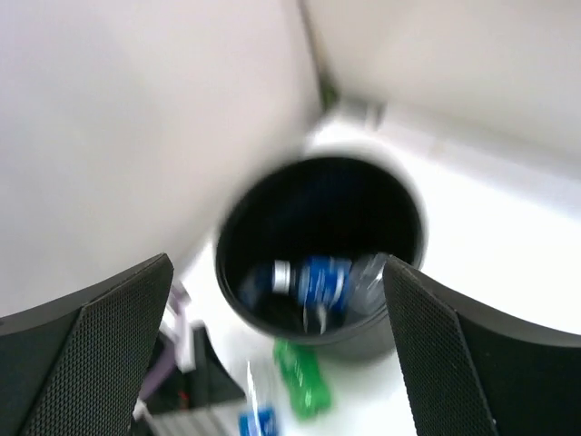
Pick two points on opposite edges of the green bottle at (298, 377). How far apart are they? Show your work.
Physical span ≈ 5.6 cm
Endpoints: (284, 383), (319, 370)
Span in pixels = √((319 - 284)² + (383 - 370)²) = 37 px
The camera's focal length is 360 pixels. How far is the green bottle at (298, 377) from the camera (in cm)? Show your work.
Depth = focal length · physical span / span in pixels = 360 · 5.6 / 37 = 54.5 cm
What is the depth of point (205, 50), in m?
0.616
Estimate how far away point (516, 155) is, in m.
0.647
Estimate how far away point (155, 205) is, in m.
0.710
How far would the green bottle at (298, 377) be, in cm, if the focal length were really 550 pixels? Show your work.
Depth = focal length · physical span / span in pixels = 550 · 5.6 / 37 = 83.2 cm
